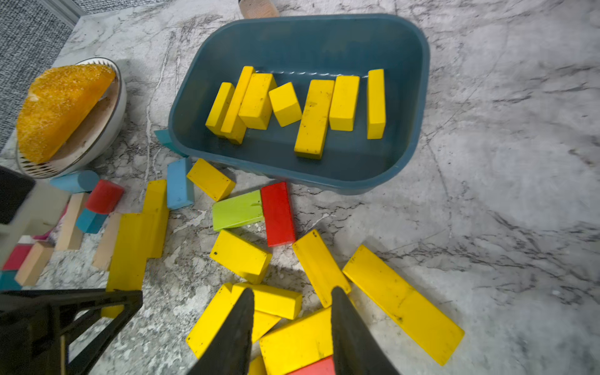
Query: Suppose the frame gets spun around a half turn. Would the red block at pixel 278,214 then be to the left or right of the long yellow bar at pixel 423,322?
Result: Right
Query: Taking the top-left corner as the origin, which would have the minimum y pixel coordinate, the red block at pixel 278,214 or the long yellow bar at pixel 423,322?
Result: The red block
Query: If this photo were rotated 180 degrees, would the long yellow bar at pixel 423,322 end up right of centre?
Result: No
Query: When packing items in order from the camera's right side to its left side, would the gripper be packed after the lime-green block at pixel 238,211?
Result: No
